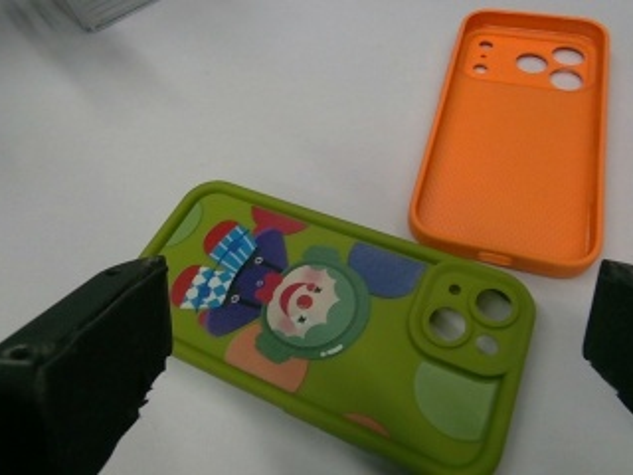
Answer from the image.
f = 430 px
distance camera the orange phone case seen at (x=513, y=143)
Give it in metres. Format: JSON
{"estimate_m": 0.200}

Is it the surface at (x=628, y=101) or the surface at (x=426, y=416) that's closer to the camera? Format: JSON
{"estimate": "surface at (x=426, y=416)"}

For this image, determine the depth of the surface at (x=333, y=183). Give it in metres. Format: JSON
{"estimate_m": 0.203}

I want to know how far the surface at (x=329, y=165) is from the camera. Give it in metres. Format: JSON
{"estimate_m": 0.210}

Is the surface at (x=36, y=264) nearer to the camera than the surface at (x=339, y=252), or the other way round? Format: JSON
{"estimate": "surface at (x=339, y=252)"}

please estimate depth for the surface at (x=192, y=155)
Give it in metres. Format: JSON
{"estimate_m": 0.227}

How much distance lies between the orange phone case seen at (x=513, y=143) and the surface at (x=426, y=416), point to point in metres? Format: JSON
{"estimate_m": 0.135}

